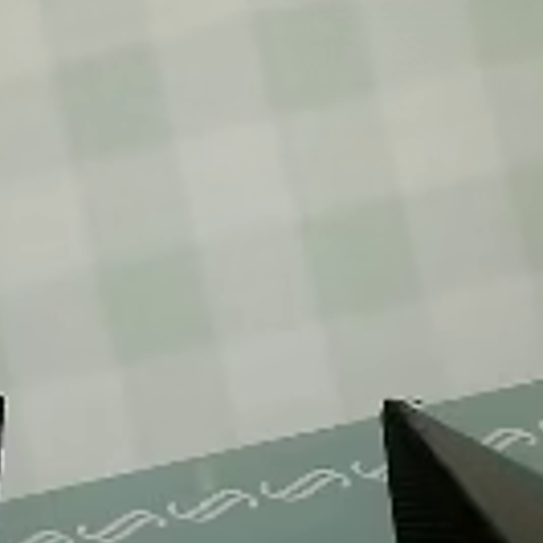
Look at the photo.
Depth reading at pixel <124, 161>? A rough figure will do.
37 cm.
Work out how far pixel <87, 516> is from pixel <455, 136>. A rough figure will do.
20 cm.
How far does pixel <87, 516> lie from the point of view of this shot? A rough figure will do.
36 cm.
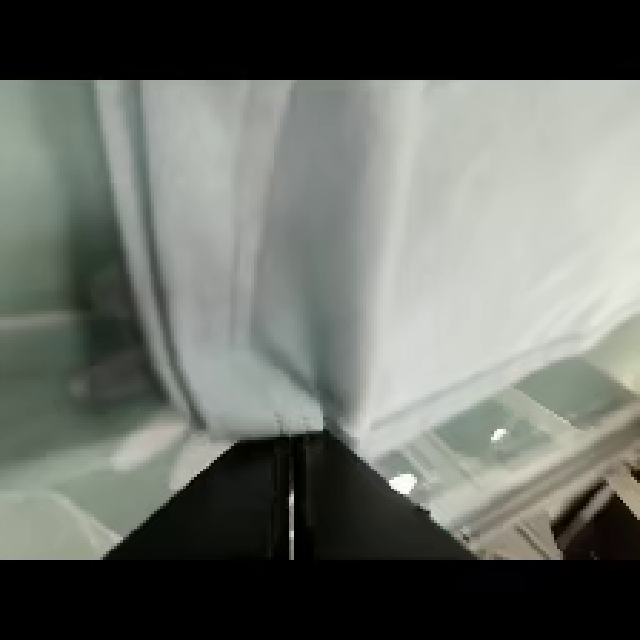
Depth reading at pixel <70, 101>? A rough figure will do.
9 cm.
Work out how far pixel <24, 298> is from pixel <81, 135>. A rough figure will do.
3 cm.
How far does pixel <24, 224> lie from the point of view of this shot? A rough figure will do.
10 cm.
